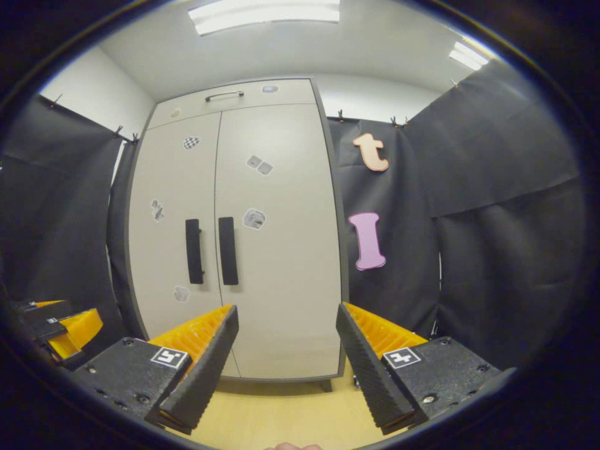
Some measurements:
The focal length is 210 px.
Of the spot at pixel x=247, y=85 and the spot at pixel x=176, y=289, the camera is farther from the spot at pixel x=247, y=85.
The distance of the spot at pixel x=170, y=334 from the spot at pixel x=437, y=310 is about 1358 mm.
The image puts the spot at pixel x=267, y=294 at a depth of 390 mm.
